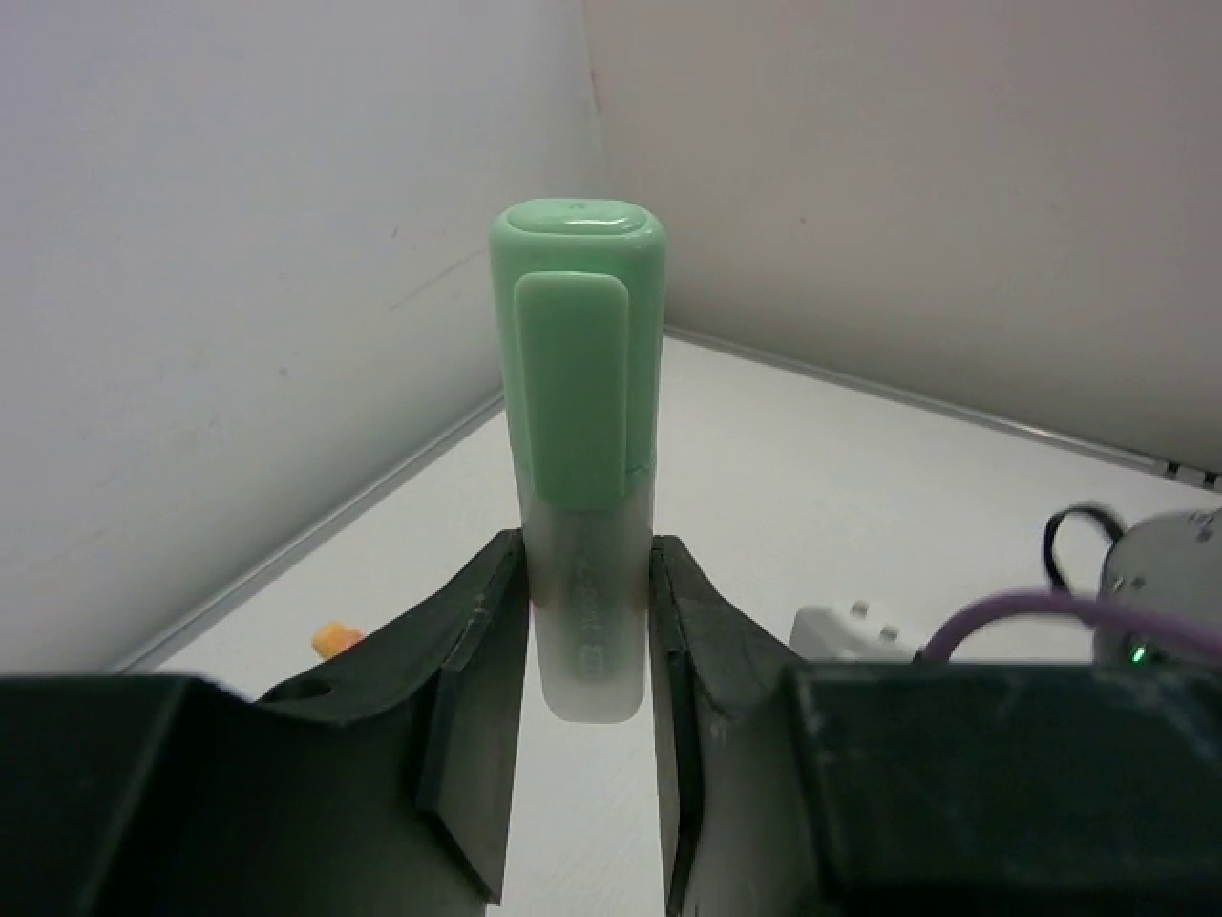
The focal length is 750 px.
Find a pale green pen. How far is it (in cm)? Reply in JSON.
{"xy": [579, 266], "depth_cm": 9.4}
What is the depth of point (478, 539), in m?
0.697
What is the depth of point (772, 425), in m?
0.792
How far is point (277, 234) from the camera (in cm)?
66.1
